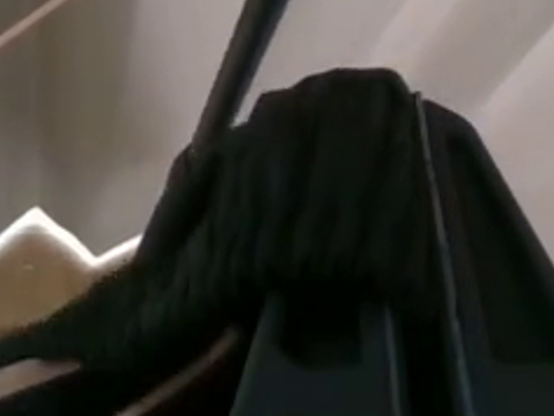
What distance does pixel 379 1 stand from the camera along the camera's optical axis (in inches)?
27.81

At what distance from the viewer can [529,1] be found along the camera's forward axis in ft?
2.326

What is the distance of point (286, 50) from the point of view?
2.576 feet

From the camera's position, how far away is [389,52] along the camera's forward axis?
2.571ft

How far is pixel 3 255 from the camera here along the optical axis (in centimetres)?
124.3

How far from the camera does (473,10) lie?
0.726 metres

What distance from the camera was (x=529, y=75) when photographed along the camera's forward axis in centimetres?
82.6

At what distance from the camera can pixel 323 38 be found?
76.4cm

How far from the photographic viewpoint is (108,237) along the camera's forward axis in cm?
121.6

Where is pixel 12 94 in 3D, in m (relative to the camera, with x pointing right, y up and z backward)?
(-0.294, 0.128, -0.867)

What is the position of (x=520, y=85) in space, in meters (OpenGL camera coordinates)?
(0.281, 0.141, -0.841)
